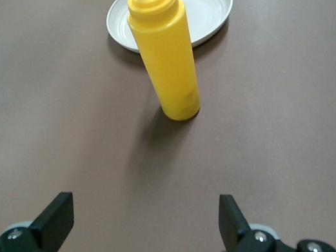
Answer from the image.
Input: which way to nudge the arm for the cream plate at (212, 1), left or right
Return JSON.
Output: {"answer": "right"}
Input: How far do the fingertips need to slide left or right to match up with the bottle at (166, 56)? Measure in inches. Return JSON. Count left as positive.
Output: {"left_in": -0.5}
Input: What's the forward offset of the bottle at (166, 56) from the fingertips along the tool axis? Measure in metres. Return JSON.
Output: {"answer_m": 0.056}
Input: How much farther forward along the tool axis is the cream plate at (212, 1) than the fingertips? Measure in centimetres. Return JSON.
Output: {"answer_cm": 25.5}
